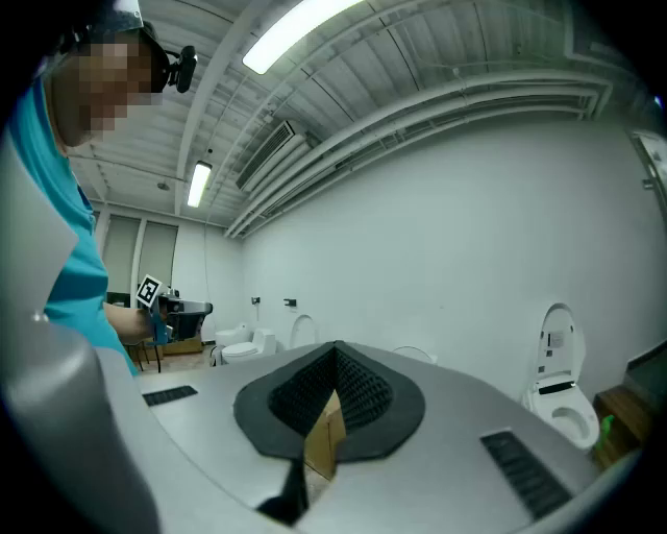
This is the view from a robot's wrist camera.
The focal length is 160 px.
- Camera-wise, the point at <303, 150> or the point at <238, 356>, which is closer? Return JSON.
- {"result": "point at <303, 150>"}
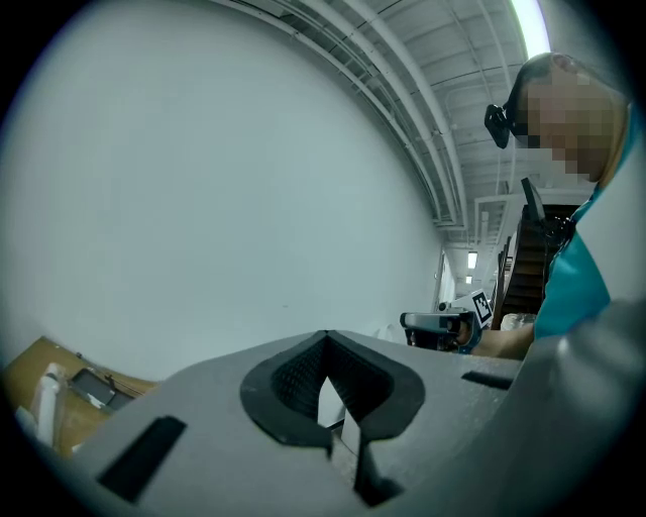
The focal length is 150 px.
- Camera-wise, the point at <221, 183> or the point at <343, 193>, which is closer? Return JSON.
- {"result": "point at <221, 183>"}
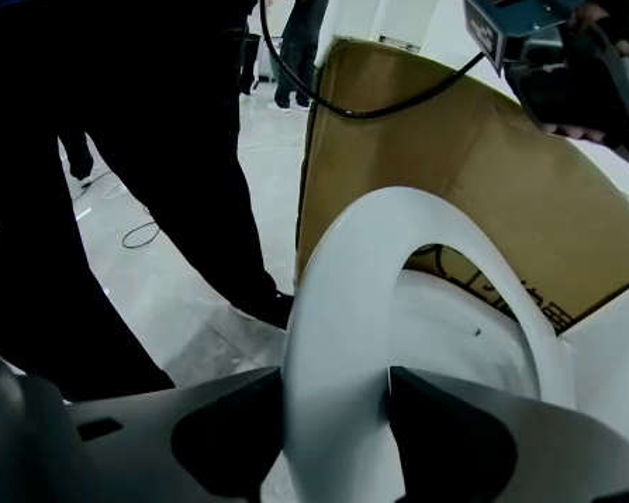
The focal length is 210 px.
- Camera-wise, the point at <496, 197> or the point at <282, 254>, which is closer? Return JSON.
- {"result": "point at <496, 197>"}
